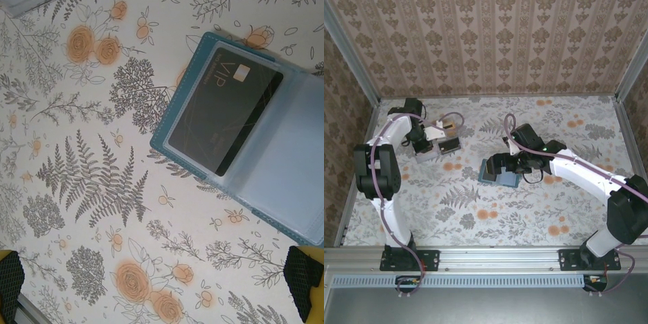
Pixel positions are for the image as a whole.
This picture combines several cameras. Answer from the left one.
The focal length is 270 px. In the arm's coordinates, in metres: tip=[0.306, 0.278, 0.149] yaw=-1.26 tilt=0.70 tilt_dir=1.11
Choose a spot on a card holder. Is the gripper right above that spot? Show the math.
Card holder: at (314, 165)
Going straight down, the gripper lands at: (240, 206)
Error right in the picture ≈ 0.051 m
Error up in the picture ≈ 0.031 m
Picture right, in the arm's axes = (cos(yaw), sin(yaw)) = (cos(-1.26), sin(-1.26)) = (0.306, -0.952)
Picture up, in the arm's axes = (-sin(yaw), cos(yaw)) = (0.952, 0.306)
Move = error right · picture right + error up · picture up = 0.051 · (0.306, -0.952) + 0.031 · (0.952, 0.306) = (0.045, -0.039) m
Goal = tip + move = (0.306, 0.278) + (0.045, -0.039) = (0.351, 0.239) m
Distance to move = √(0.045² + (-0.039)²) = 0.060 m
Lined up (within 0.02 m)? 0.060 ≥ 0.02, so no
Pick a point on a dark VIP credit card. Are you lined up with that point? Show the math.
Dark VIP credit card: at (224, 109)
Going straight down, the gripper lands at: (240, 206)
Error right in the picture ≈ -0.007 m
Error up in the picture ≈ 0.074 m
Picture right, in the arm's axes = (cos(yaw), sin(yaw)) = (cos(-1.26), sin(-1.26)) = (0.306, -0.952)
Picture up, in the arm's axes = (-sin(yaw), cos(yaw)) = (0.952, 0.306)
Move = error right · picture right + error up · picture up = -0.007 · (0.306, -0.952) + 0.074 · (0.952, 0.306) = (0.068, 0.029) m
Goal = tip + move = (0.306, 0.278) + (0.068, 0.029) = (0.374, 0.307) m
Distance to move = √(0.068² + 0.029²) = 0.074 m
Lined up (within 0.02 m)? 0.074 ≥ 0.02, so no
